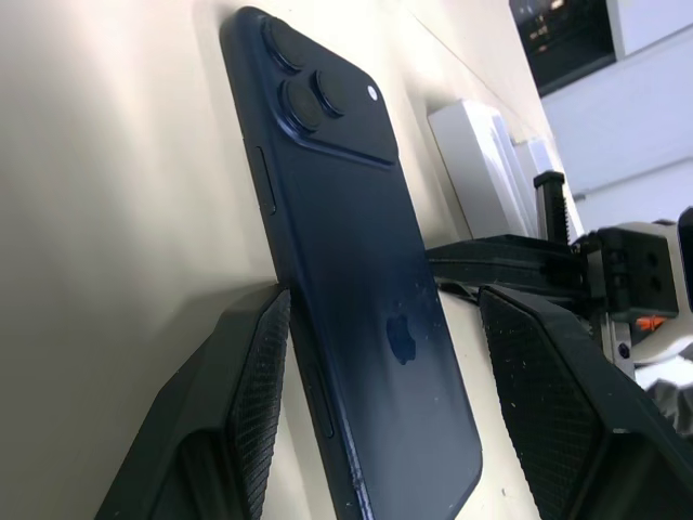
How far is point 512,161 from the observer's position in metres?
0.273

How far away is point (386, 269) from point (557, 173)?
120 millimetres

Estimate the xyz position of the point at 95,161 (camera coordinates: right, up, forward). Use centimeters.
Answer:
(-4.9, 2.0, 8.3)

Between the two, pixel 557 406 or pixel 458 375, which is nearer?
pixel 557 406

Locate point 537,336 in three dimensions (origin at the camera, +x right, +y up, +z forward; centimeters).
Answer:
(3.3, -1.3, 7.4)

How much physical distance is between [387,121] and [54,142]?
4.52 inches

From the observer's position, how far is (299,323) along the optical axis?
0.103 meters

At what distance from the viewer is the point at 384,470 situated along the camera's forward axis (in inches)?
4.09

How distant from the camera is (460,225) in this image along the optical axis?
24.0 centimetres

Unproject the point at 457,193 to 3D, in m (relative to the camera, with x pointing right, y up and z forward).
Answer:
(0.062, 0.039, 0.240)

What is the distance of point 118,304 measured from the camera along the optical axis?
0.258 feet

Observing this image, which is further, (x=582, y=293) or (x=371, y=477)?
(x=582, y=293)

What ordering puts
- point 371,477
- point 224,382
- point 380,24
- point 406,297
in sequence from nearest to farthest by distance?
1. point 224,382
2. point 371,477
3. point 406,297
4. point 380,24

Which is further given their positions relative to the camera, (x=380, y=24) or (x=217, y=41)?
(x=380, y=24)

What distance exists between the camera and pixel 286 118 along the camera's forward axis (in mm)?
113

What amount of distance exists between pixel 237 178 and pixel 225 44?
39mm

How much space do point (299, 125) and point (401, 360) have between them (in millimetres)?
73

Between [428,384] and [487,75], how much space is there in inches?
14.09

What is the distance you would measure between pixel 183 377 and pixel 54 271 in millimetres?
30

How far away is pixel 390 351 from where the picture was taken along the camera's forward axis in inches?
4.80

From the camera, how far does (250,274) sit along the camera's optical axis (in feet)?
0.346

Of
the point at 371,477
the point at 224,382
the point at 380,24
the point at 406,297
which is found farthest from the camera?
the point at 380,24

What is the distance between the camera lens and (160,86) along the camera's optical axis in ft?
0.326
